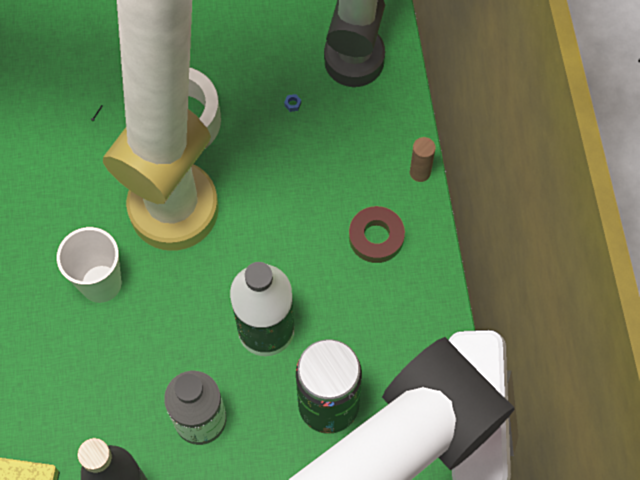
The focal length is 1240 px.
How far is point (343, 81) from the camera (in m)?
1.624
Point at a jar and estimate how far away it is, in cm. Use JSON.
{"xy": [328, 386], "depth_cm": 132.7}
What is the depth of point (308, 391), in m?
1.326
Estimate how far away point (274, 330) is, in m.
1.415
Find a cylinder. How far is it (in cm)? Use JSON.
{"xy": [422, 159], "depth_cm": 152.3}
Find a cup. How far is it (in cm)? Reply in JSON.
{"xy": [91, 263], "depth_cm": 152.7}
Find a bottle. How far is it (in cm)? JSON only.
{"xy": [195, 407], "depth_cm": 135.3}
